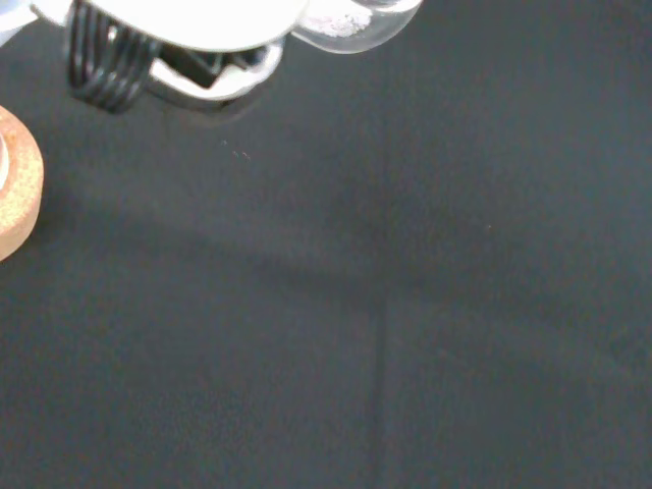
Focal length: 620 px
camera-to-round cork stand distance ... 26.7 cm.
